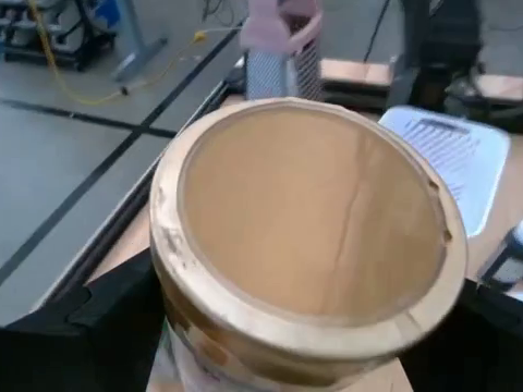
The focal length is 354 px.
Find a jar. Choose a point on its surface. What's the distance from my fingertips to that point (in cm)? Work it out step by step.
Where the fingertips would meet: at (273, 261), depth ≈ 11.0 cm
Jar: at (309, 233), depth ≈ 6.8 cm
Forward = object depth - fingertip depth = 6.8 - 11.0 = -4.2 cm
Right of the fingertips ≈ 0.3 cm
Down from the fingertips ≈ -1.2 cm
Distance = √(forward² + right² + down²) = √((-4.2)² + 0.3² + (-1.2)²) = 4.4 cm
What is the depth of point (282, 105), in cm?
7.9
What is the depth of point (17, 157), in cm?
210.7
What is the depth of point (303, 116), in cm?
7.8
